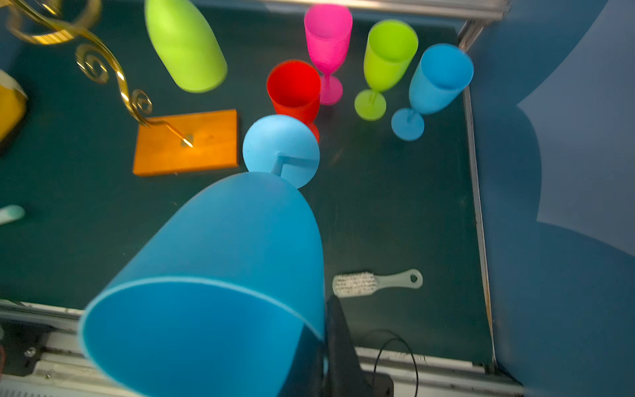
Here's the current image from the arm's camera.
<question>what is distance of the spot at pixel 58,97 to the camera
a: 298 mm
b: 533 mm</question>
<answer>b: 533 mm</answer>
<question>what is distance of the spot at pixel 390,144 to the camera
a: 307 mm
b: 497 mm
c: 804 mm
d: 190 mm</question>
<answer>b: 497 mm</answer>
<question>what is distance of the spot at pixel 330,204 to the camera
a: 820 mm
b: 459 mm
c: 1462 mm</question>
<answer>b: 459 mm</answer>
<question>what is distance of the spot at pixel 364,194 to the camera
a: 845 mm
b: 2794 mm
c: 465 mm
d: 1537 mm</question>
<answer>c: 465 mm</answer>
